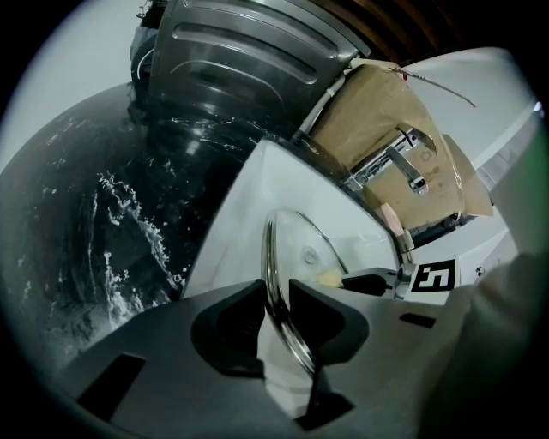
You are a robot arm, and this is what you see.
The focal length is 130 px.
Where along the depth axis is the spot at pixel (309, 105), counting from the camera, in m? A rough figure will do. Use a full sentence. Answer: Looking through the camera, the spot at pixel (309, 105) is about 0.31 metres away.
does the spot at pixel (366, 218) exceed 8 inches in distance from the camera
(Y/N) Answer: Y
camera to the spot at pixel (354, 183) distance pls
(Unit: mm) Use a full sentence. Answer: Seen from the camera, the spot at pixel (354, 183) lies at a depth of 262 millimetres.
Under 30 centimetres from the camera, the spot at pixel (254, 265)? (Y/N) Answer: Y
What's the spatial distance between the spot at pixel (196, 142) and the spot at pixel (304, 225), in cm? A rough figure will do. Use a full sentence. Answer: The Euclidean distance from the spot at pixel (196, 142) to the spot at pixel (304, 225) measures 28 centimetres.
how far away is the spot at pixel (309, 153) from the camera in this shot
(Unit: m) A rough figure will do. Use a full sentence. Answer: The range from the camera to the spot at pixel (309, 153) is 0.21 metres.
